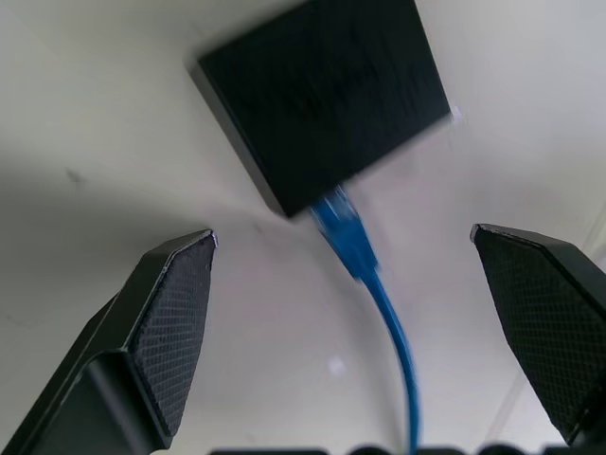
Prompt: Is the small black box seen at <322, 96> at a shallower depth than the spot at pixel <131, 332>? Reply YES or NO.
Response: NO

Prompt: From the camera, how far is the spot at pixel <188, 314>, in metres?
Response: 0.080 m

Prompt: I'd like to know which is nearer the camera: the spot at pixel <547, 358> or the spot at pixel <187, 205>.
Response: the spot at pixel <547, 358>

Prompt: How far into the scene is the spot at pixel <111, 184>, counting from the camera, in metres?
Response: 0.091 m

